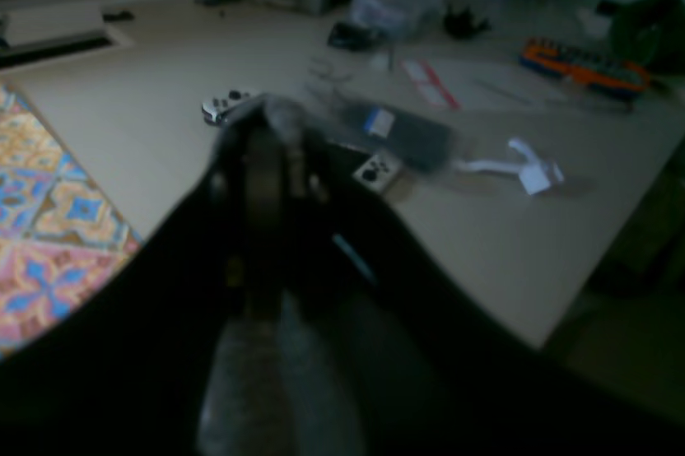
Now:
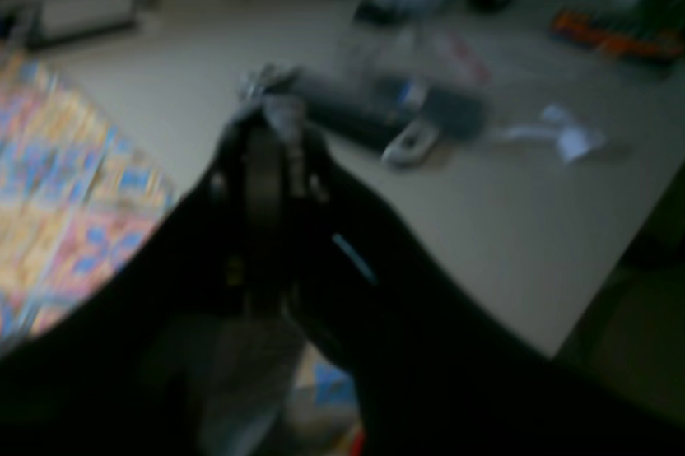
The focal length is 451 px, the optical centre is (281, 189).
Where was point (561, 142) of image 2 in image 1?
[523, 176]
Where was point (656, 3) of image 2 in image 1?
[625, 35]
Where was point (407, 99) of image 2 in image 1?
[374, 127]
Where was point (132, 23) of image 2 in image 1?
[101, 40]
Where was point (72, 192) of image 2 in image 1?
[16, 222]
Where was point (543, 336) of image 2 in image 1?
hidden
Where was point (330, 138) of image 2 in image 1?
hidden
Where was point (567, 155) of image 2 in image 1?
[529, 188]
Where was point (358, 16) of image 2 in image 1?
[332, 40]
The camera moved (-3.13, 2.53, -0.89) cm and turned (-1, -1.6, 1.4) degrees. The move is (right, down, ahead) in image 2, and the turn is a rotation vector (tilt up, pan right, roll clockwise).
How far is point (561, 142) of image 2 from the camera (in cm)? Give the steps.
In image 1: (523, 176)
Lens distortion: small
Corrected for the turn = (523, 176) rotated by (1, 1.6, -1.4) degrees = (539, 162)
Parallax in x = 539 - 561 = -22 px
Pixels from centre = 539 - 281 = 258 px
Depth = (focal length * move right - pixels from centre * move ahead) / parallax = (451 * (-3.13) - 258 * (-0.89)) / (-22) = (-1411.63 - (-229.62)) / (-22) = -1182.01 / (-22) = 53.7 cm
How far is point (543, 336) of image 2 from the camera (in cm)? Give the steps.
In image 1: hidden, so can't triangulate
Estimated depth ~ 34.9 cm
